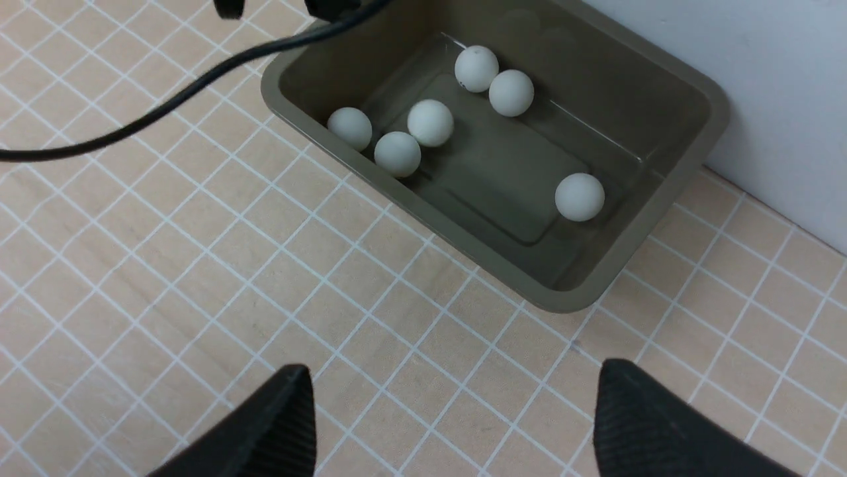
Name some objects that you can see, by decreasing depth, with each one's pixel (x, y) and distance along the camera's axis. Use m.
- white ball: [476, 67], 0.537 m
- dark olive plastic bin: [611, 105], 0.527 m
- white ball: [511, 93], 0.526 m
- white ball: [431, 122], 0.520 m
- white ball: [352, 125], 0.513 m
- white ball: [398, 154], 0.505 m
- white ball: [580, 197], 0.492 m

